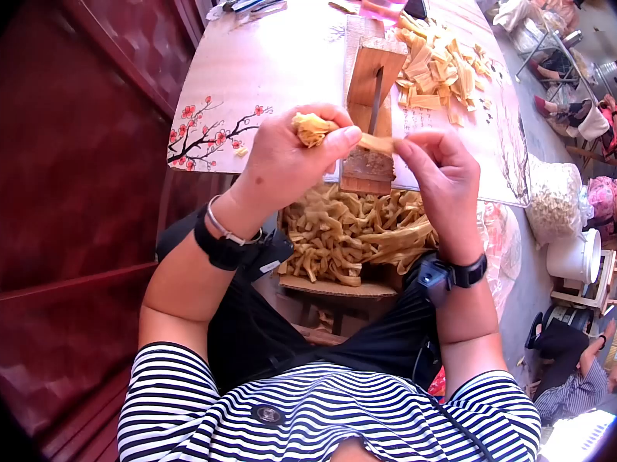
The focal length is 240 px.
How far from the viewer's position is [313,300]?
0.758m

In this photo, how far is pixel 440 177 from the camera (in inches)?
7.61

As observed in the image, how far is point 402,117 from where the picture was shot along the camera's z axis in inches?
10.83

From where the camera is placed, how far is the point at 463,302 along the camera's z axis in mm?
246

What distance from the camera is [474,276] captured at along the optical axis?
0.218 meters

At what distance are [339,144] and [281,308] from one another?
2.219ft

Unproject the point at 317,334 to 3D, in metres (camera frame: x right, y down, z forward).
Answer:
(0.019, 0.227, 0.483)

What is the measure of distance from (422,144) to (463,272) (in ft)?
0.485

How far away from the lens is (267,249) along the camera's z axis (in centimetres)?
25.1

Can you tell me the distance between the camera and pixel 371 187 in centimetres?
25.6

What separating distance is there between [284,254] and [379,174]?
0.138 meters

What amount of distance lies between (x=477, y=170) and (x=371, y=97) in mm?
141

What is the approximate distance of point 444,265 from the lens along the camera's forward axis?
242mm

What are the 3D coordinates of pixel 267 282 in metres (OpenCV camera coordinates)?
(-0.133, 0.170, 0.757)

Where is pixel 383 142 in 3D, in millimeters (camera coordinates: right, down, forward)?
(71, -83, 206)

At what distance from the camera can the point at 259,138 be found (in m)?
0.181

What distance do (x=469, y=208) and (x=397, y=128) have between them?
152 mm

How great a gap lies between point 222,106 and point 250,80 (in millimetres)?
52

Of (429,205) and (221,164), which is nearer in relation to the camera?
(429,205)
